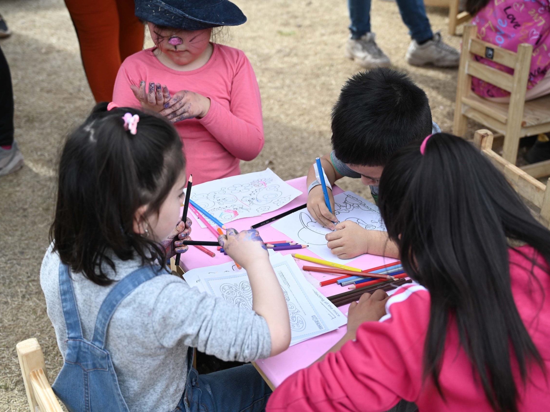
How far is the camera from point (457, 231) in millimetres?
772

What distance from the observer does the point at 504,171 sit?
142 cm

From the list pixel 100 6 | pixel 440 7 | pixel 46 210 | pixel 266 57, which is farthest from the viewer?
pixel 440 7

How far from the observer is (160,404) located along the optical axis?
1.00 metres

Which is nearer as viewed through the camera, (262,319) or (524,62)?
(262,319)

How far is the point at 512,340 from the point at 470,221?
0.58 ft

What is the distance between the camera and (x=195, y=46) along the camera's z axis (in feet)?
5.42

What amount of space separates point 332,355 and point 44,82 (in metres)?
4.00

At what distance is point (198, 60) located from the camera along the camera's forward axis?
1.77 m

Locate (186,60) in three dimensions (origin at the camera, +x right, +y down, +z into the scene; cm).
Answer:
(-29, -48, 170)

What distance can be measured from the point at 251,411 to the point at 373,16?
4732 millimetres

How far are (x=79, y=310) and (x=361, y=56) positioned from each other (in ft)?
12.1

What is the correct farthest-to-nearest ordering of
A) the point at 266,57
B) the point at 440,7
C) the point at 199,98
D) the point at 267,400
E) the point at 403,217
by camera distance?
the point at 440,7 → the point at 266,57 → the point at 199,98 → the point at 267,400 → the point at 403,217

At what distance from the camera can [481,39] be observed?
9.32 feet

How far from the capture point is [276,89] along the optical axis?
394cm

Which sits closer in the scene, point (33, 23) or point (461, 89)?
point (461, 89)

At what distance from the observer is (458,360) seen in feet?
2.51

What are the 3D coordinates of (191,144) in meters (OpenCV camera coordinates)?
(-0.29, -0.21, 1.80)

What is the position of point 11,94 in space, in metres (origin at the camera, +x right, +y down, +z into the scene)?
(-1.41, -0.60, 2.78)

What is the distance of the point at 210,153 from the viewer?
181 cm

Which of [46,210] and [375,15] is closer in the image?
[46,210]

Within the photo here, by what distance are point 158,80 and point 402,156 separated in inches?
44.3

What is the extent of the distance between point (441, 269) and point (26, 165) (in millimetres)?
2976
